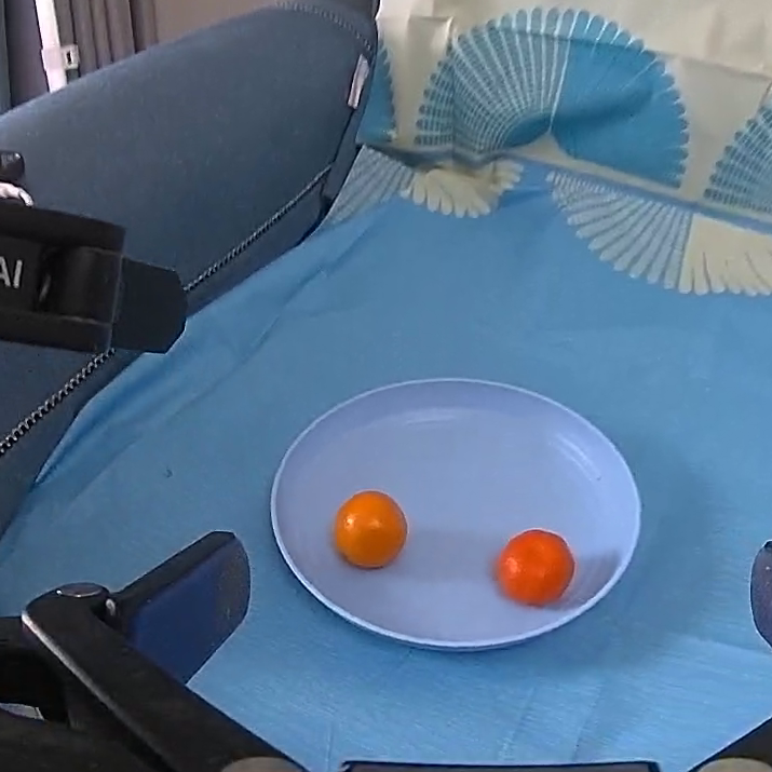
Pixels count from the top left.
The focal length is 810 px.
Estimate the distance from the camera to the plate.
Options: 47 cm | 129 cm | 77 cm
47 cm
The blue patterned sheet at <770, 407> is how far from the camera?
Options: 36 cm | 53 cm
53 cm
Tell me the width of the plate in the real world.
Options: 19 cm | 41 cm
19 cm
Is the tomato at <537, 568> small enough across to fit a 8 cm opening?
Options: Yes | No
Yes
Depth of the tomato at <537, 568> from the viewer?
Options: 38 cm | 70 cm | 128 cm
38 cm
